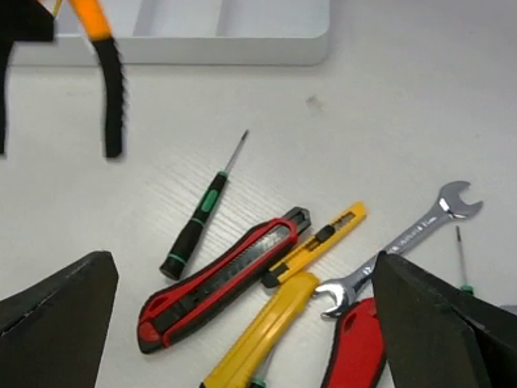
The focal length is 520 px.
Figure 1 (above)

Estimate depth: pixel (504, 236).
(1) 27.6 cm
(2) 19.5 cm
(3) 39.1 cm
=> 3
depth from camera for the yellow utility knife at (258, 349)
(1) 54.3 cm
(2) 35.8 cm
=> 2
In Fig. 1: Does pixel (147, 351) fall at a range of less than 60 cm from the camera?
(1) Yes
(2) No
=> 1
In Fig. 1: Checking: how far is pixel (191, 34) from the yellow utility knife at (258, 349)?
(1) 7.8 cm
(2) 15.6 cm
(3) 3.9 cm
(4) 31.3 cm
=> 4
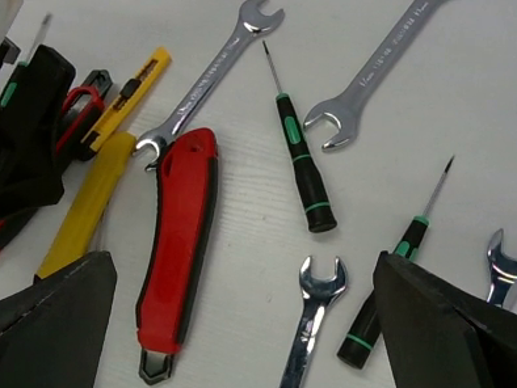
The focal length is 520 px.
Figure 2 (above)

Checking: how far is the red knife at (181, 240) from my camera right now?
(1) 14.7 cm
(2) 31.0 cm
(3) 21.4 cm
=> 2
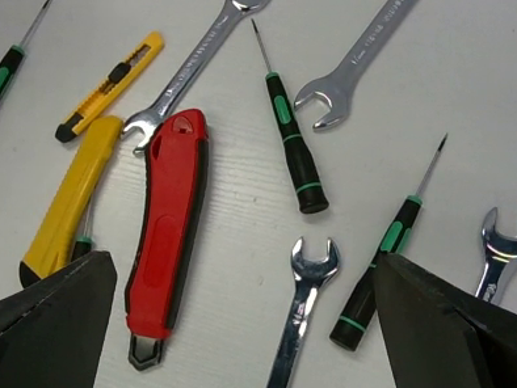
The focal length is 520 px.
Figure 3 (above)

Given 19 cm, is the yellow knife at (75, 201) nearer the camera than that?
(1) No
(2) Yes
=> 1
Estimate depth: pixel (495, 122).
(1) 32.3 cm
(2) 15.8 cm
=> 1
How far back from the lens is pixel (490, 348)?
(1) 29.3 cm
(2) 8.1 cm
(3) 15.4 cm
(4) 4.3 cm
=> 2
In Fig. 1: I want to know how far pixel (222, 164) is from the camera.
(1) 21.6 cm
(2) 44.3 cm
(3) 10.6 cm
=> 2
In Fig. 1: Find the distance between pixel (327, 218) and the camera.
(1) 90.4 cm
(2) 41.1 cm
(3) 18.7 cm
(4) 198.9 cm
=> 2
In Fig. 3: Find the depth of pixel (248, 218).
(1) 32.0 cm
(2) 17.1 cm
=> 1
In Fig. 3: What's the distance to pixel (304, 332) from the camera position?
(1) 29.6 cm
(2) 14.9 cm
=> 1
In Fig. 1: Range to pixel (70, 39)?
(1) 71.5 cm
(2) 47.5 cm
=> 2
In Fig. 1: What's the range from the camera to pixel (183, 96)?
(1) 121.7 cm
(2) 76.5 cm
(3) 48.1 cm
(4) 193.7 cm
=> 3
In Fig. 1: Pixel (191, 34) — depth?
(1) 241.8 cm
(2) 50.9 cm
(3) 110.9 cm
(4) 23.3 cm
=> 2
